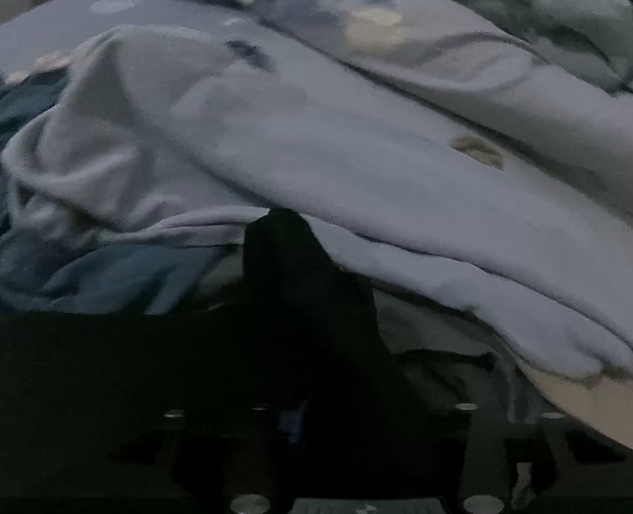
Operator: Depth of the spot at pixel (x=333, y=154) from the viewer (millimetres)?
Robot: Approximately 292 mm
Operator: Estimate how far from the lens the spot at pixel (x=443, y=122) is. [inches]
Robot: Approximately 19.5 in
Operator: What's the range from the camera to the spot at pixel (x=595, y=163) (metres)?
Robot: Approximately 0.468 m
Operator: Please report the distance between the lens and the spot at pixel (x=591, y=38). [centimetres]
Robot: Approximately 40.9 cm
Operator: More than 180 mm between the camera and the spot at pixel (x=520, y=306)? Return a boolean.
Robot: True
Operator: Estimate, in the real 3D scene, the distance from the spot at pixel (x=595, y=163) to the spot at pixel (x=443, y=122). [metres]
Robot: Approximately 0.248 m
